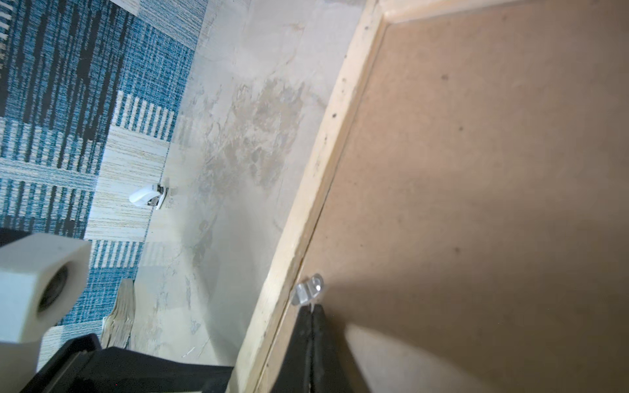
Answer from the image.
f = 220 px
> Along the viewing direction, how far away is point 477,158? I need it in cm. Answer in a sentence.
The range from the camera to point 477,158 is 7.2 cm.
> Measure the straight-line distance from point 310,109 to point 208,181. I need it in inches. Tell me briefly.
Straight-line distance, point 310,109 to point 208,181: 6.8 in.
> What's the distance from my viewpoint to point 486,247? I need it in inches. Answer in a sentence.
Relative to the camera, point 486,247 sits at a depth of 2.6 in.
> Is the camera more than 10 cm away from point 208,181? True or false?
True
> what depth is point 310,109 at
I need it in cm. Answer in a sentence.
From where the picture was taken, point 310,109 is about 14.6 cm away.
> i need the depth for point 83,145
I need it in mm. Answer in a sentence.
In camera coordinates, point 83,145 has a depth of 452 mm.
